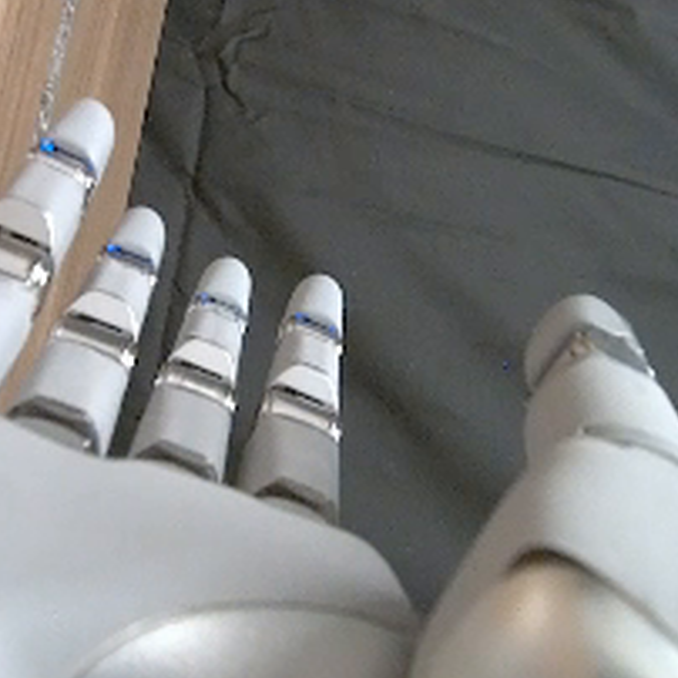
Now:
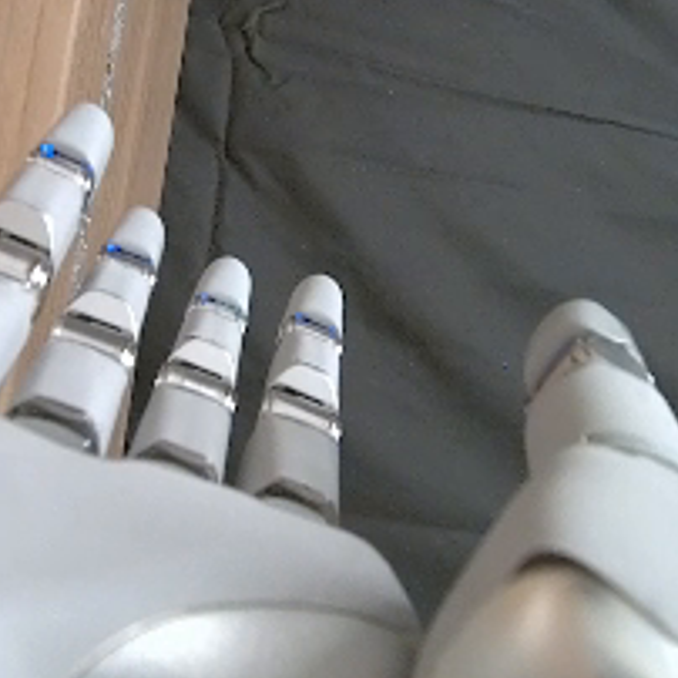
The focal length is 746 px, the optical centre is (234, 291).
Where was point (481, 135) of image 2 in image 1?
[468, 183]
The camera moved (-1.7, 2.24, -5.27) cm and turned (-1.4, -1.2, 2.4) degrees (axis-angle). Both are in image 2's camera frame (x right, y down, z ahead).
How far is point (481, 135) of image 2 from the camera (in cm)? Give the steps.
Match in image 1: (468, 183)
Lens distortion: small, but non-square pixels can throw off triangulation
Depth by eye ≈ 70.8 cm
